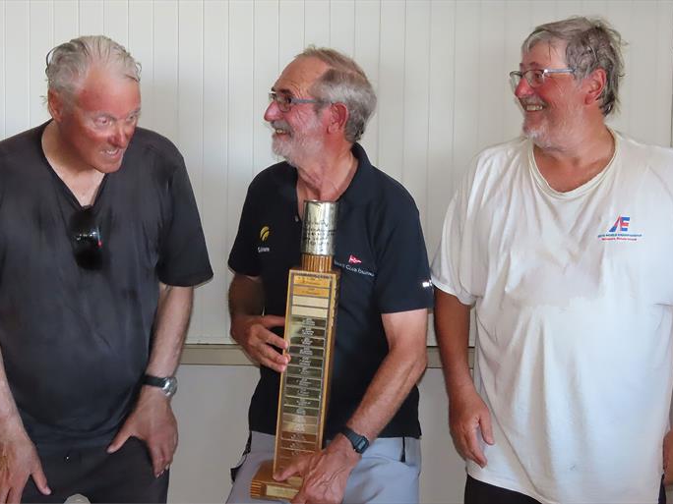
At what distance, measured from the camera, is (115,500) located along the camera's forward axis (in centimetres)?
201

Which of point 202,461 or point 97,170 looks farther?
point 202,461

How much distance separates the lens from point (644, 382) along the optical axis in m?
1.90

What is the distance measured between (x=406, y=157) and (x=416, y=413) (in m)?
0.76

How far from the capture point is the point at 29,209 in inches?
73.1

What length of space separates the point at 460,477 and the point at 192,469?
83 cm

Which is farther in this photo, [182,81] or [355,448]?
[182,81]

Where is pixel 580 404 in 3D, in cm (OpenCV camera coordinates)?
(56, 35, 188)

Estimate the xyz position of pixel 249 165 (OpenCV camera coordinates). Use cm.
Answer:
(-26, -26, 244)

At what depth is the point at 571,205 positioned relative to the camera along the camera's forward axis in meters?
1.90

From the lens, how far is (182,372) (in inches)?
98.8

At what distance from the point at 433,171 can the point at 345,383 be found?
2.44 ft

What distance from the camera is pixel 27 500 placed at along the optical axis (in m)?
1.94

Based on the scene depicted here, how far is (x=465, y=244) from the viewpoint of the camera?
203 cm

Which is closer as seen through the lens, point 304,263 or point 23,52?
point 304,263

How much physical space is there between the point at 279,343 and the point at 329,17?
3.38 feet

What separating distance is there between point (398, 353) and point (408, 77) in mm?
878

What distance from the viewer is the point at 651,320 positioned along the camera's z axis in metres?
1.88

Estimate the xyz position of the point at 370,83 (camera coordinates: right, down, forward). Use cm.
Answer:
(9, -46, 224)

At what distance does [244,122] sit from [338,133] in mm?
508

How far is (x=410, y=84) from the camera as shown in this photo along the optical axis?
240 cm
